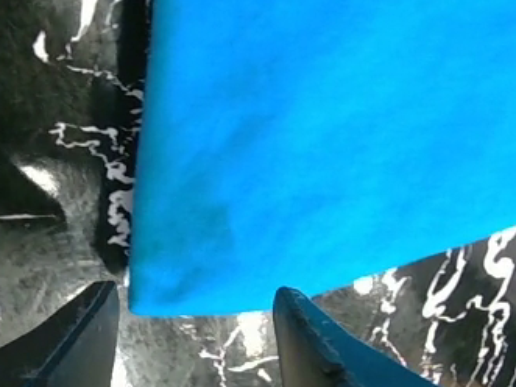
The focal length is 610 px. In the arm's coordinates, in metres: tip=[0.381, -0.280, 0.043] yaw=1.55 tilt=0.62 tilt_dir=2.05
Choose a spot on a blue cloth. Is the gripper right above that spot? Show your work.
Blue cloth: at (407, 31)
Spot straight below the gripper: (157, 258)
Error right in the picture: about 0.076 m
Error up in the picture: about 0.051 m
Picture right, in the arm's axes = (cos(yaw), sin(yaw)) = (cos(1.55), sin(1.55)) = (0.021, 1.000)
Picture up, in the arm's axes = (-sin(yaw), cos(yaw)) = (-1.000, 0.021)
Move = error right * picture right + error up * picture up = 0.076 * (0.021, 1.000) + 0.051 * (-1.000, 0.021) = (-0.049, 0.077) m
New position = tip + move = (0.381, -0.280) + (-0.049, 0.077) = (0.332, -0.203) m
Length of the move = sqrt((-0.049)^2 + 0.077^2) = 0.091 m
Lined up (within 0.02 m)? 0.091 >= 0.02, so no
